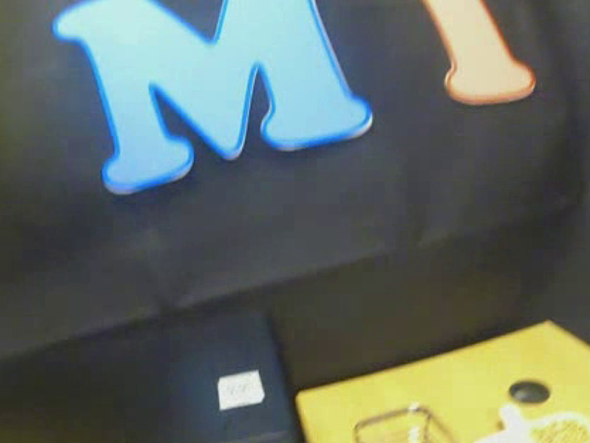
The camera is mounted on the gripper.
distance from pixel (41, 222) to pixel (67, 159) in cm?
Approx. 9.0 cm
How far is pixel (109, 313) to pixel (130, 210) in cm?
Approx. 14.2 cm
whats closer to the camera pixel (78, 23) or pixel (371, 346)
Pixel (78, 23)
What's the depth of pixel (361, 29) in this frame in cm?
Approx. 54.3 cm
